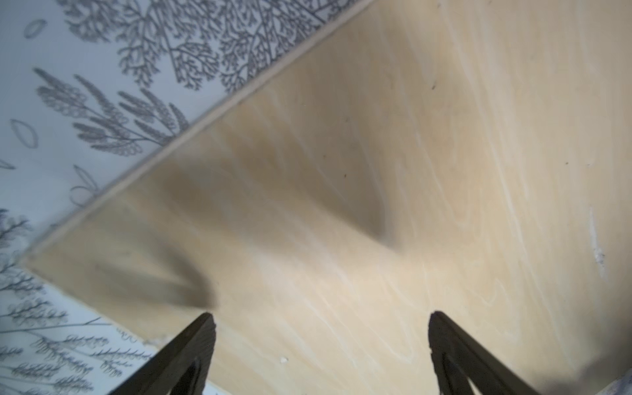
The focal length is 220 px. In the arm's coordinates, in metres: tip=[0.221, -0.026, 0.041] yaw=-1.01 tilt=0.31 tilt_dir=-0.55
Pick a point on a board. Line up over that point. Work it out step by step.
Board: at (415, 180)
Going straight down, the gripper lands at: (306, 283)
Offset right in the picture: about 0.056 m
Offset up in the picture: about 0.049 m
Picture right, in the arm's axes = (cos(yaw), sin(yaw)) = (cos(-1.01), sin(-1.01)) = (0.532, -0.847)
Picture up, in the arm's axes = (-sin(yaw), cos(yaw)) = (0.847, 0.532)
Move = offset right * picture right + offset up * picture up = 0.056 * (0.532, -0.847) + 0.049 * (0.847, 0.532) = (0.071, -0.021) m
Target = tip + move = (0.221, -0.026) + (0.071, -0.021) = (0.292, -0.047) m
Length of the move = sqrt(0.071^2 + (-0.021)^2) = 0.074 m
Already lined up (within 0.02 m)? 0.074 >= 0.02, so no
